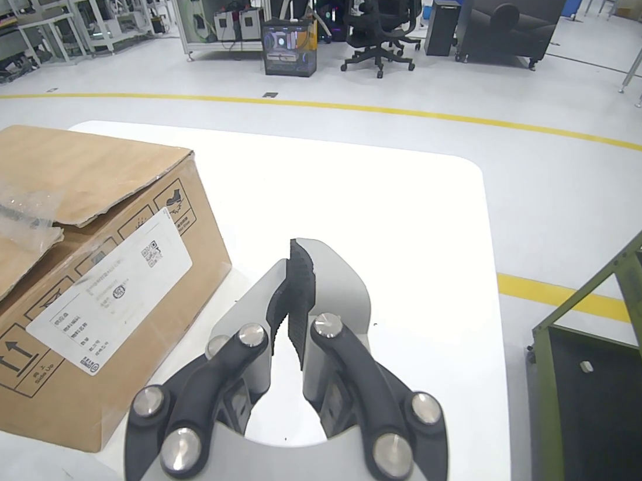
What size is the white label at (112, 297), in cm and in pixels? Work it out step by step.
Real size ≈ 12.7 cm
Edges: (58, 352), (177, 233)
Size in pixels = √((177 - 58)² + (352 - 233)²) = 168 px
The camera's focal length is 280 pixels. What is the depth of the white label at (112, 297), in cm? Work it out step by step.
Depth = focal length × real size / size in pixels = 280 × 12.7 / 168 = 21.2 cm
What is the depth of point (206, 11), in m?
2.981
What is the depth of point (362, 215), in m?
0.419
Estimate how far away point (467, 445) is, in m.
0.227
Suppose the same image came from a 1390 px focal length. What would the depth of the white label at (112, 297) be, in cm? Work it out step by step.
Depth = focal length × real size / size in pixels = 1390 × 12.7 / 168 = 105.1 cm
